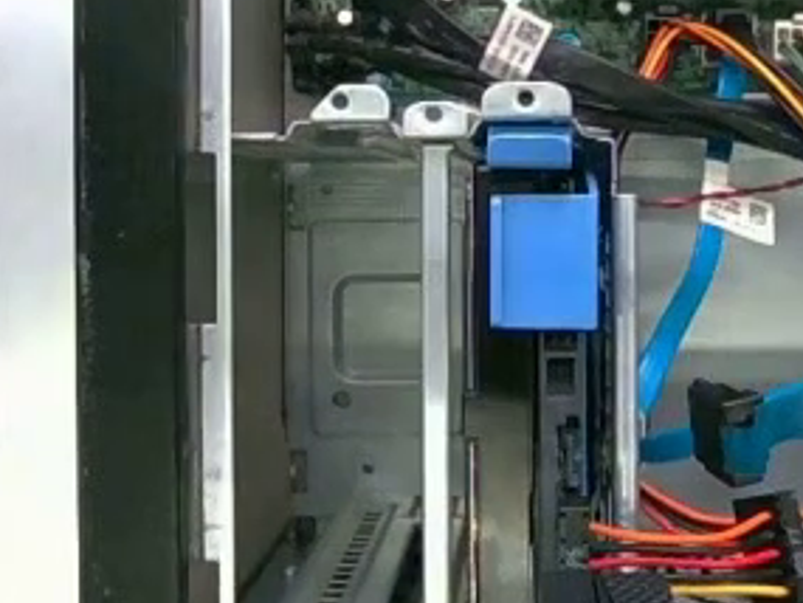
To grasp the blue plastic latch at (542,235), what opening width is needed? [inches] 0.8 in
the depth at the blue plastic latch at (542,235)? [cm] 21.7 cm
